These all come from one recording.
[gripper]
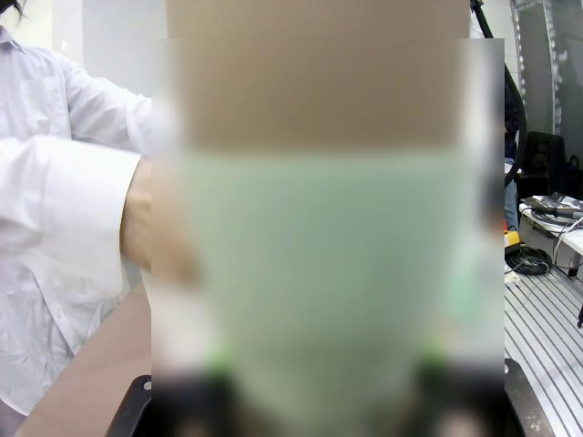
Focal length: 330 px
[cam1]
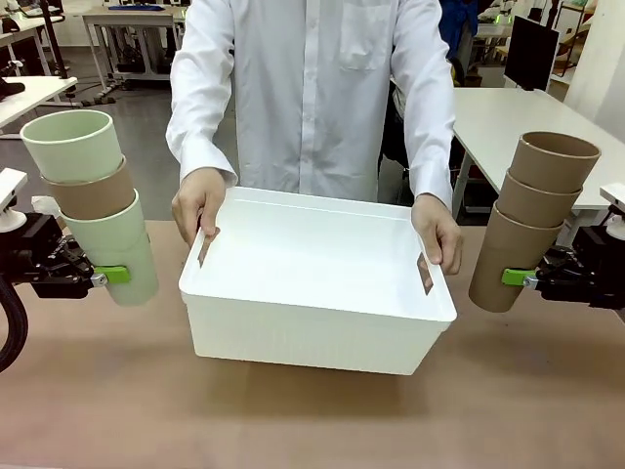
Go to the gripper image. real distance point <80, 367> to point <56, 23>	2.15 m
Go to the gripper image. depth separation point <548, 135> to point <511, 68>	0.99 m
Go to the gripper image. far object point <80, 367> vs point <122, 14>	point <122, 14>
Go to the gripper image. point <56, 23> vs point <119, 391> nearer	point <119, 391>
